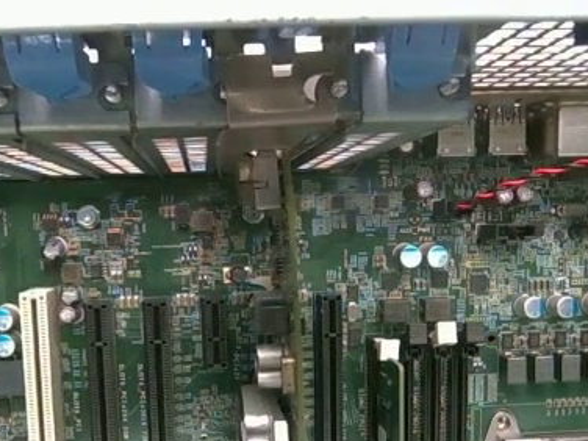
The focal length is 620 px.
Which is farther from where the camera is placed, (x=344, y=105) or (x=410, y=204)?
(x=410, y=204)

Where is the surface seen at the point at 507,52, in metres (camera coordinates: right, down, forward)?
(0.051, -0.040, 0.157)

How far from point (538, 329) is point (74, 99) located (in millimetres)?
194

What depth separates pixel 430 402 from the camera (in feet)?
0.75

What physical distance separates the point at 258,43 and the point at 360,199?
121 mm

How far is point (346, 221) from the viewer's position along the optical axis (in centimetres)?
22.7

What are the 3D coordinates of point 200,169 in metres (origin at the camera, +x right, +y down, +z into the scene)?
(-0.031, -0.016, 0.203)

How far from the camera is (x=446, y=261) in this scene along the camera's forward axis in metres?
0.23

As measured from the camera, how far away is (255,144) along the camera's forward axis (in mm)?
144

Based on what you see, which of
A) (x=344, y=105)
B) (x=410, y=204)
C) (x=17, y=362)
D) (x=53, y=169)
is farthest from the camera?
(x=410, y=204)

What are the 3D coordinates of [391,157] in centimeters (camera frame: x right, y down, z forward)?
(3.5, -2.2, 23.0)

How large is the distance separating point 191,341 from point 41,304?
2.14 inches

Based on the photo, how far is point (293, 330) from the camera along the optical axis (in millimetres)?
166

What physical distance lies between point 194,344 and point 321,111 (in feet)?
0.42

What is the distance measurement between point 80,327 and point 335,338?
0.09m

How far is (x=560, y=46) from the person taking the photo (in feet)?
0.50

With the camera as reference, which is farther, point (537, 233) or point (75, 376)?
point (537, 233)

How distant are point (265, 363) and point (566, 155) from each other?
12.3cm

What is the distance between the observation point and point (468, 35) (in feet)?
0.39

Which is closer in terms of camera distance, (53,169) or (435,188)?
(53,169)

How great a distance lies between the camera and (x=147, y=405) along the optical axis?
216 mm

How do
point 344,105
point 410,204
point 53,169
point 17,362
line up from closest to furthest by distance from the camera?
point 344,105
point 53,169
point 17,362
point 410,204

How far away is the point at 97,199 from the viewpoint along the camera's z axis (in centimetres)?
21.5
